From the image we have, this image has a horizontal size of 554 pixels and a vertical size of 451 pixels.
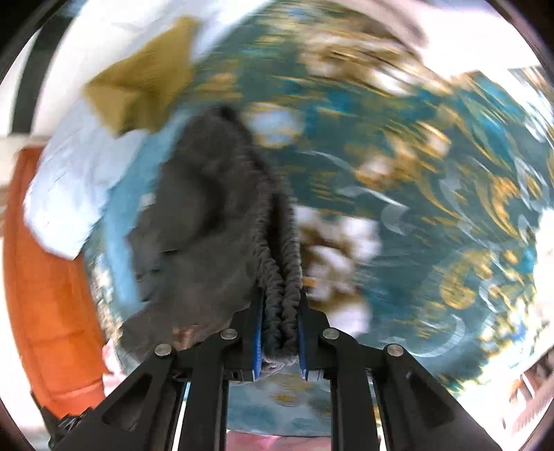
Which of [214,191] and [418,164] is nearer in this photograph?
[418,164]

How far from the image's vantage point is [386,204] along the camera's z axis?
0.162 meters

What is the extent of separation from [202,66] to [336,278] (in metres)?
0.407

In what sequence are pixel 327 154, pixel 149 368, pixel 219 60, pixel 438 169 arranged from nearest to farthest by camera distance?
pixel 149 368
pixel 438 169
pixel 327 154
pixel 219 60

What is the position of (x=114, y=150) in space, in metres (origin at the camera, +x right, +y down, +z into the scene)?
(-0.462, -0.250, 0.442)

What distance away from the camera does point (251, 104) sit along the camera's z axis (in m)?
0.229

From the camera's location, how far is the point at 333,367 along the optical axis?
2.53 inches

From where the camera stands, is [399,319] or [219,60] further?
[219,60]

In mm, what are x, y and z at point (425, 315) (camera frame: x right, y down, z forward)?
(133, 70, 147)

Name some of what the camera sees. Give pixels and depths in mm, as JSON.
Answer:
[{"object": "grey trousers", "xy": [208, 215], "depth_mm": 238}]

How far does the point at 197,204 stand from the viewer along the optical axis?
0.785 ft

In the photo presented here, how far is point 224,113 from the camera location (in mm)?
243

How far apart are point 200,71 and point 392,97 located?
1.077ft

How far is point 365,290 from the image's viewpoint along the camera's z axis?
0.583ft

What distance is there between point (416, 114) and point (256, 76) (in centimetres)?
20.1

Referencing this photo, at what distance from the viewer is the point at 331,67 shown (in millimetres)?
168

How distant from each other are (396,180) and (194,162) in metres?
0.237

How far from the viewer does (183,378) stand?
0.201ft
